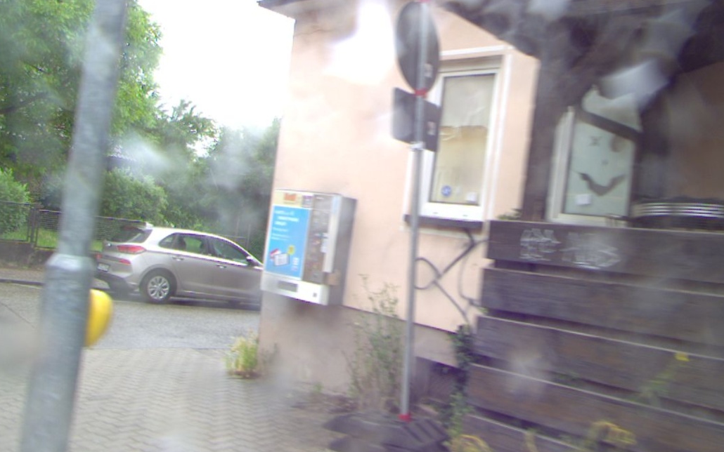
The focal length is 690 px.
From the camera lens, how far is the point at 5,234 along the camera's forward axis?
15194mm

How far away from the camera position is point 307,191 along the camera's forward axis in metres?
7.28

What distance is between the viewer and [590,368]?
10.5 ft

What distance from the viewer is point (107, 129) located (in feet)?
71.0

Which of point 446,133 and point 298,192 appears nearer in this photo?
point 446,133

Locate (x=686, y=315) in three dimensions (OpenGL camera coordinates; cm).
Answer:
(138, -37, -287)

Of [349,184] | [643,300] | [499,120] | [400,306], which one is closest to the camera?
[643,300]

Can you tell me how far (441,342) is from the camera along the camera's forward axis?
5.89 metres

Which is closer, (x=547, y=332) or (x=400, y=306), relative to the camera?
(x=547, y=332)

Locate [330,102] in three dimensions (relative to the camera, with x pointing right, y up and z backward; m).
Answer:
(-0.31, 1.21, -7.14)

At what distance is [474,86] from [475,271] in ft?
5.25

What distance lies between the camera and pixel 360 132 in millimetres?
6824

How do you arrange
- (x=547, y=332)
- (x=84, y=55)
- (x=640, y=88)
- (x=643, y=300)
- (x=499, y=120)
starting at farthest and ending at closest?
(x=84, y=55), (x=499, y=120), (x=640, y=88), (x=547, y=332), (x=643, y=300)

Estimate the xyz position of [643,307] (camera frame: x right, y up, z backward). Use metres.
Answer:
(1.24, -0.34, -2.98)

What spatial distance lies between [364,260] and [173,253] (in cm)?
779

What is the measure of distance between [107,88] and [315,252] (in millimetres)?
17146

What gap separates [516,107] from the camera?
5566 millimetres

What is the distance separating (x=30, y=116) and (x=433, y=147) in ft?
74.0

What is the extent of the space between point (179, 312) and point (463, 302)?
821 centimetres

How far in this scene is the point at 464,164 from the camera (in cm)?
606

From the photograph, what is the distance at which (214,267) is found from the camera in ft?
45.8

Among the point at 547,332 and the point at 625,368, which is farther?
the point at 547,332

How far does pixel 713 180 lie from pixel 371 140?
3.20 metres
